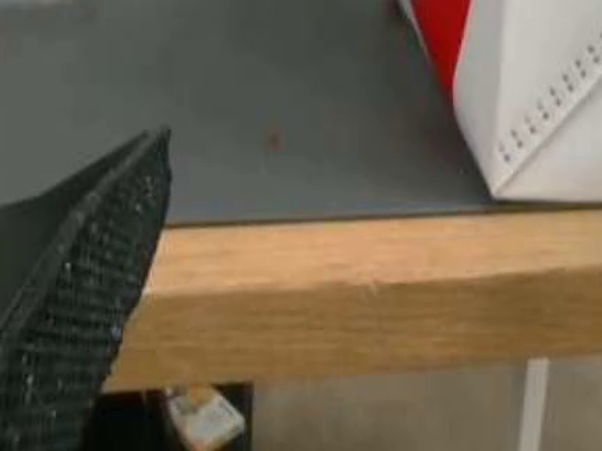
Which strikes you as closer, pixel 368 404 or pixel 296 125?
pixel 296 125

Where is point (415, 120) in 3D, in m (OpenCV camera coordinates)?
(0.046, -0.031, 0.263)

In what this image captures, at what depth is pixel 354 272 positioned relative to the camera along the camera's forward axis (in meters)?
0.178

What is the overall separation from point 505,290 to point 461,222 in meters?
0.028

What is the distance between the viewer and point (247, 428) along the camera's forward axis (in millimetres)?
1314

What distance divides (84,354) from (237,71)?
236mm

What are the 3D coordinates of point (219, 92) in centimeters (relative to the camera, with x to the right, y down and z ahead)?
(-3.4, -4.4, 29.8)

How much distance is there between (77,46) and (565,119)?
0.262 metres

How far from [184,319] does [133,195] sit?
7.1 centimetres

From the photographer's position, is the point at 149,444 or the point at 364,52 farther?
the point at 149,444

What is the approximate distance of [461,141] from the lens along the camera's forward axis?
245 millimetres

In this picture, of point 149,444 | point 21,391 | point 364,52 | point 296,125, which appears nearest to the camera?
point 21,391

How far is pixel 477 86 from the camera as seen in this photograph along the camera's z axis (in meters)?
0.208

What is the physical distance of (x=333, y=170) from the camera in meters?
0.228

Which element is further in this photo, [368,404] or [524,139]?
[368,404]

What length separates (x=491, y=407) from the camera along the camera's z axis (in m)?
1.422

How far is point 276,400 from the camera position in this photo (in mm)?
1452

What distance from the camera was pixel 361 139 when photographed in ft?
0.816

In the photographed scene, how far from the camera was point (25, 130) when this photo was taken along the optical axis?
10.60 inches

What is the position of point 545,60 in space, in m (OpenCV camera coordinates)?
(0.071, -0.036, 0.186)

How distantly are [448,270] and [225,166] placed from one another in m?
0.090

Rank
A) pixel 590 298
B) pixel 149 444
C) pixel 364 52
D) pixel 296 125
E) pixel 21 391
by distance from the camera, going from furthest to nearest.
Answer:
1. pixel 149 444
2. pixel 364 52
3. pixel 296 125
4. pixel 590 298
5. pixel 21 391

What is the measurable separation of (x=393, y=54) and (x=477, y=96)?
0.461 feet
